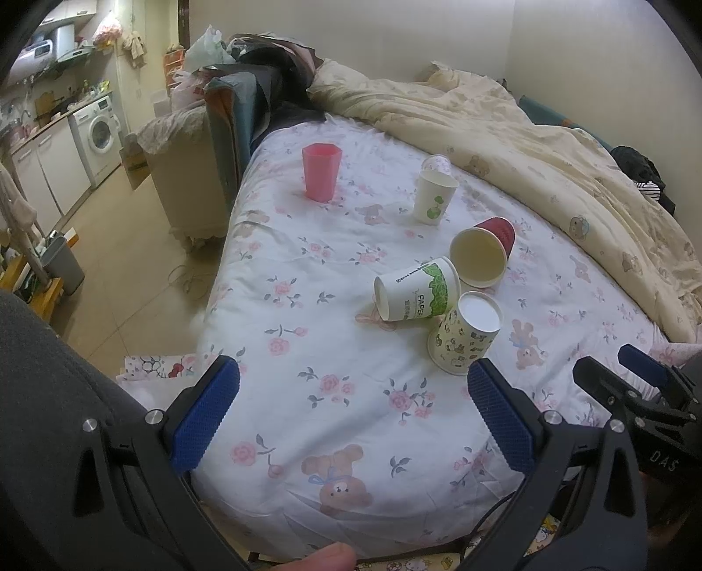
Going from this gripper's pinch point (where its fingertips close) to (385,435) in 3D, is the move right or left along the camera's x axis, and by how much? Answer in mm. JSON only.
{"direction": "right", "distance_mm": 28}

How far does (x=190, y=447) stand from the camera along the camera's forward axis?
2.40 inches

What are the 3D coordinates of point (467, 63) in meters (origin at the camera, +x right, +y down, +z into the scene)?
(0.710, -1.361, 1.156)

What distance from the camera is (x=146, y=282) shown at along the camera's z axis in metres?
0.889

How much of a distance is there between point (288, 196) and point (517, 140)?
793mm

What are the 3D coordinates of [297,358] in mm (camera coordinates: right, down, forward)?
(-54, 74, 251)

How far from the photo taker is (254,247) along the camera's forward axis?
1.123ft

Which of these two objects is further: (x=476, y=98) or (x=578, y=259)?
(x=476, y=98)

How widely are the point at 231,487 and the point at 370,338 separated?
203 mm

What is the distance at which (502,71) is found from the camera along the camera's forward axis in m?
1.172

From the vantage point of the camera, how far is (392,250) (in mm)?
390

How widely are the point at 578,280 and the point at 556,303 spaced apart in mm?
102

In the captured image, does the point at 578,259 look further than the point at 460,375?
Yes

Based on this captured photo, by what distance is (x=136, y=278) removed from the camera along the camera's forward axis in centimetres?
89.7

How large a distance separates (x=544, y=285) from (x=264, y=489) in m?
0.469

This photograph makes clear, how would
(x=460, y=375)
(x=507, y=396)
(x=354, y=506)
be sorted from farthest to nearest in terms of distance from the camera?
(x=460, y=375)
(x=354, y=506)
(x=507, y=396)

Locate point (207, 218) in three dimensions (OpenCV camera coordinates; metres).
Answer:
(-0.528, -0.230, 0.861)

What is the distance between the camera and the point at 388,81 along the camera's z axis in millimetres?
1102

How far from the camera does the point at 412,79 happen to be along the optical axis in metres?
1.255

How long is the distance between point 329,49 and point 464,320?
1.611 m

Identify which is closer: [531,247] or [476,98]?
[531,247]

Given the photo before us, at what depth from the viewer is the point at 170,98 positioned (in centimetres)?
59.4

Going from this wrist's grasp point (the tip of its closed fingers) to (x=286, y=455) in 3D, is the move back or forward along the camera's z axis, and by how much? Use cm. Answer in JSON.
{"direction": "forward", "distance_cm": 5.1}

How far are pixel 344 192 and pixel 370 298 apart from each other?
24.6 centimetres

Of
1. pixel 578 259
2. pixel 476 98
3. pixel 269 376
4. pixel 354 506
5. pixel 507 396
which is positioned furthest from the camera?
pixel 476 98

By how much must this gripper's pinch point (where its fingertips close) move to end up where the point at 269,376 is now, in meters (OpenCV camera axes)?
(-0.077, 0.051, 0.099)

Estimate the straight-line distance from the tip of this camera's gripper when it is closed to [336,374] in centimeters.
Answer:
13.0
